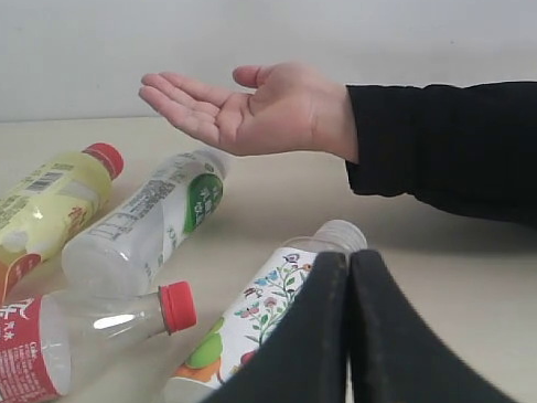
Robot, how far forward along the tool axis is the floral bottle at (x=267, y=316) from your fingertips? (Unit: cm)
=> Approx. 15.7 centimetres
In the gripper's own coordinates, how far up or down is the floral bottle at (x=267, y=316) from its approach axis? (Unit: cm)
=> Down 13.0 centimetres
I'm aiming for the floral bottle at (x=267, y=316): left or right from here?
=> Left
